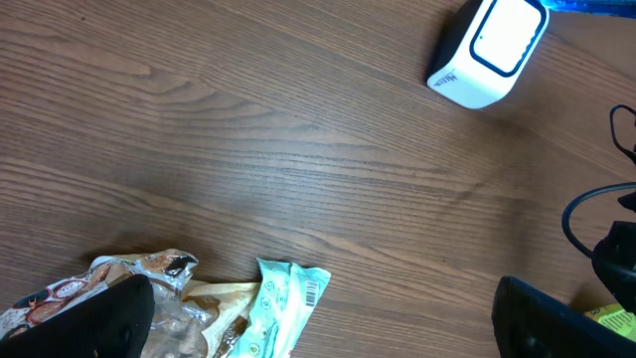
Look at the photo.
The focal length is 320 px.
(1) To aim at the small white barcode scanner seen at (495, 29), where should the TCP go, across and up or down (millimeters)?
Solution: 199 to the right / 66 up
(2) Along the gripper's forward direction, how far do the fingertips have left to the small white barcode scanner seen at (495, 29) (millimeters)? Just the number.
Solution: 331
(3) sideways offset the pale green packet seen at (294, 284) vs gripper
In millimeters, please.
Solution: 26 to the left
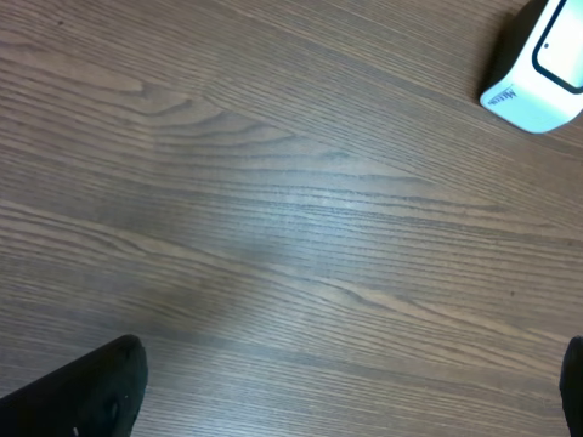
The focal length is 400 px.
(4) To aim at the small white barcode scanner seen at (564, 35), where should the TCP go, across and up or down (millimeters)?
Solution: 199 to the right / 66 up
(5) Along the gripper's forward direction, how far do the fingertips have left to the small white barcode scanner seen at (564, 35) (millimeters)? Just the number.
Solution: 331
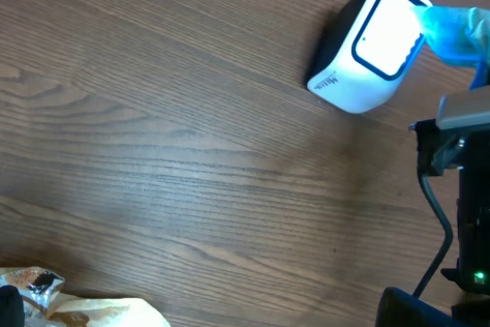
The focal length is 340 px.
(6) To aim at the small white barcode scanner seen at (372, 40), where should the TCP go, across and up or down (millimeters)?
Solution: 193 to the right / 56 up
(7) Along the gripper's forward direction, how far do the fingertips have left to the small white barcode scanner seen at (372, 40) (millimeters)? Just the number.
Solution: 328
